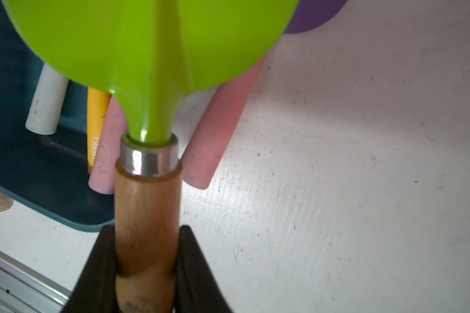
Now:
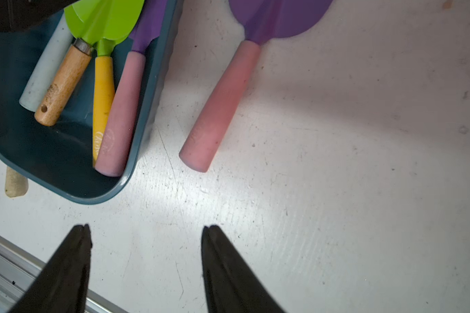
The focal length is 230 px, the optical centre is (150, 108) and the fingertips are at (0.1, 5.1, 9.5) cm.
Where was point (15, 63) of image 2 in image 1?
out of view
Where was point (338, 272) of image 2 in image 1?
[349, 288]
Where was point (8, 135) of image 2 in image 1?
out of view
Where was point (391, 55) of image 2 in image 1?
[420, 53]
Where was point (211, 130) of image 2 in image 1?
[212, 144]
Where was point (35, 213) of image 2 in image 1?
[25, 223]
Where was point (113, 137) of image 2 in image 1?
[108, 153]
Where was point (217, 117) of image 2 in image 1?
[219, 128]
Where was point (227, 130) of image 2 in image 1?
[229, 142]
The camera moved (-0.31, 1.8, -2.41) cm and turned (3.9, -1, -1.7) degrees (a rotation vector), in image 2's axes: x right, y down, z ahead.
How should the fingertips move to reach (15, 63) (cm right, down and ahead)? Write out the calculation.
Match in image 1: out of view, so can't triangulate
Depth by eye ≈ 23.0 cm
Right of the camera ≈ -13.5 cm
Down from the camera ≈ -4.2 cm
Offset = (right, down, depth) − fingertips = (-13.5, -4.2, 23.0) − (0.1, 5.1, 9.5) = (-13.6, -9.3, 13.5) cm
Would the fingertips close on that exact spot? no
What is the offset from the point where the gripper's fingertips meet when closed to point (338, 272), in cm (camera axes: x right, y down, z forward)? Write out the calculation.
Match in image 1: (349, 288)
Lens distortion: small
Corrected for the turn = (349, 288) rotated by (-3.9, 1, 1.7) degrees = (362, 324)
Disparity in y = 324 − 272 = 52 px
Pixels from centre = 324 − 108 = 216 px
Depth = (focal length × move down − pixels from centre × move ahead) ÷ disparity = (230 × 1.8 − 216 × (-2.41)) ÷ 52 = (414 − (-520.56)) ÷ 52 = 934.56 ÷ 52 = 18.0 cm
Right of the camera ≈ 14.8 cm
Down from the camera ≈ 12.0 cm
Offset = (right, down, depth) − fingertips = (14.8, 12.0, 18.0) − (0.1, 5.1, 9.5) = (14.7, 6.9, 8.5) cm
Would the fingertips close on that exact spot? no
